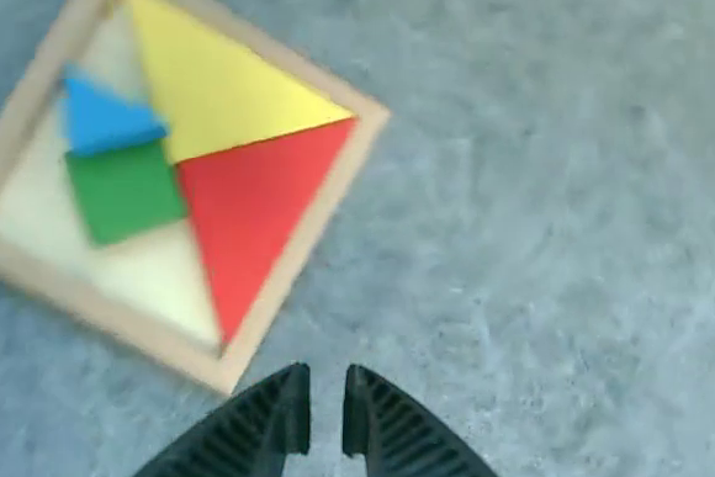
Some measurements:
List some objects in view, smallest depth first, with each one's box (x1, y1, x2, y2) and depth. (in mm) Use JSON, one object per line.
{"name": "blue triangle block", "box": [64, 68, 168, 157], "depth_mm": 193}
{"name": "green square block", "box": [65, 142, 187, 245], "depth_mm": 199}
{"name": "red triangle block", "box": [176, 118, 355, 340], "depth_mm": 204}

